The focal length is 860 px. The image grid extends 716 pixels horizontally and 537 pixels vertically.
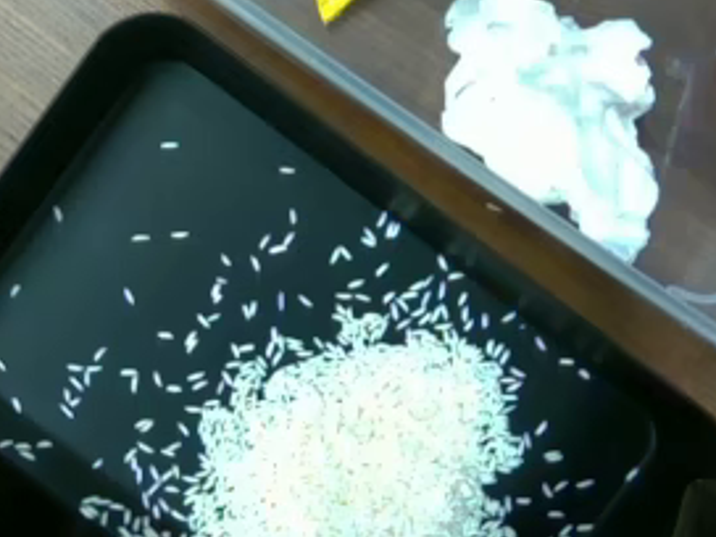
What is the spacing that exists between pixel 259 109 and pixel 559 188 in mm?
113

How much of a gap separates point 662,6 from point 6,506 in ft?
1.05

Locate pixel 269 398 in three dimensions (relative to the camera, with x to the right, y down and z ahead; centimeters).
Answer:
(-3.5, 5.0, 33.4)

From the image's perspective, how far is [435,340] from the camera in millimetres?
337

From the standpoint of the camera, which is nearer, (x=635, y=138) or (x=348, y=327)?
(x=635, y=138)

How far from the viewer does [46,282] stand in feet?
1.06

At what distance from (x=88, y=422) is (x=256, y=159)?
122mm

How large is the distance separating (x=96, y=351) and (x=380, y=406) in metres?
0.11

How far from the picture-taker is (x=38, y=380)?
327mm

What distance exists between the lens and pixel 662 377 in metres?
0.33

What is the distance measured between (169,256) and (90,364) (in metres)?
0.05

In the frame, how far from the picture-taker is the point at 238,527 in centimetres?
33.8

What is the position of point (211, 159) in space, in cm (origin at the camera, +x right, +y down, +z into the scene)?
(-5.7, -4.2, 32.4)

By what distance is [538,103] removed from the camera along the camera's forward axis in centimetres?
29.9

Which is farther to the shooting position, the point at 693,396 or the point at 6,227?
the point at 693,396

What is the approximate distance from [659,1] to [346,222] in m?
0.15

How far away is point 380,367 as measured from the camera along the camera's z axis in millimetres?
336

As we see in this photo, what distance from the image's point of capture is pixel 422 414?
340mm

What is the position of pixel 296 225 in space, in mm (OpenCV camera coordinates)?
(-24, -17, 328)

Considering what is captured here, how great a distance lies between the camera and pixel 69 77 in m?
0.32

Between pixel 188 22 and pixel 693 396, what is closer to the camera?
pixel 188 22
